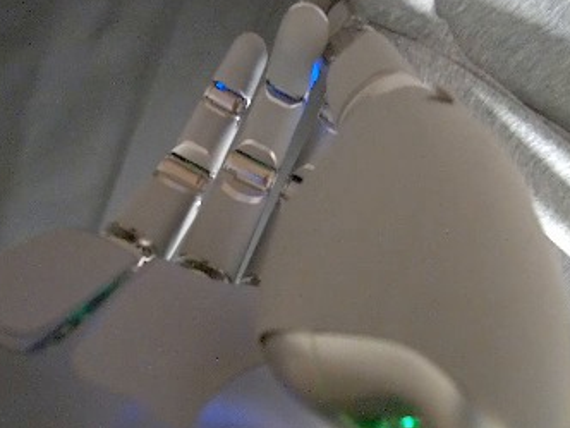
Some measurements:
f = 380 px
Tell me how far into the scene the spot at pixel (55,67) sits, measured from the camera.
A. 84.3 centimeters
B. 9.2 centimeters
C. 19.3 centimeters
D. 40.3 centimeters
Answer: D
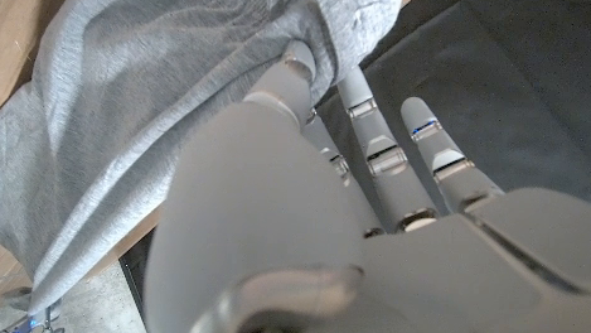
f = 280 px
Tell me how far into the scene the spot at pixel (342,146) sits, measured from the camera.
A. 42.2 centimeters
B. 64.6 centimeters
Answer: B
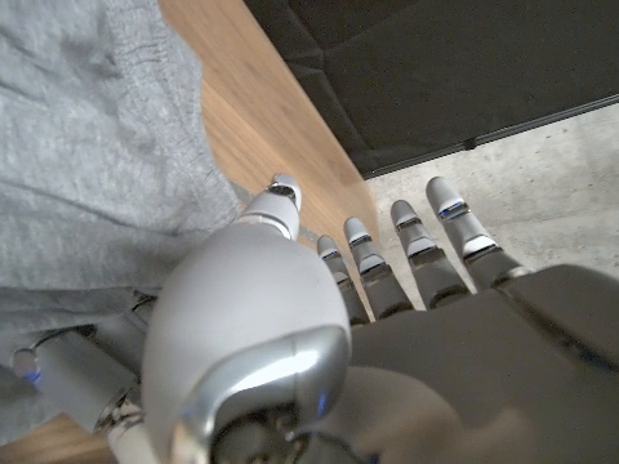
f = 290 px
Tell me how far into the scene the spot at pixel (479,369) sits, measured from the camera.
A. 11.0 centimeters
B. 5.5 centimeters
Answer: B
